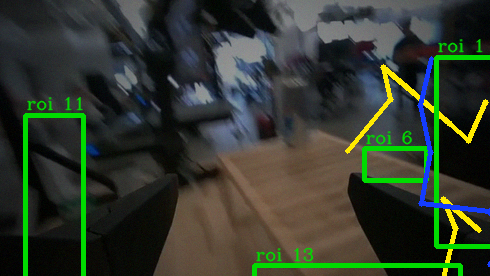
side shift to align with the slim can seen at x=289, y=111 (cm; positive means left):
-8.0
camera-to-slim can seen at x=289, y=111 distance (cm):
49.5
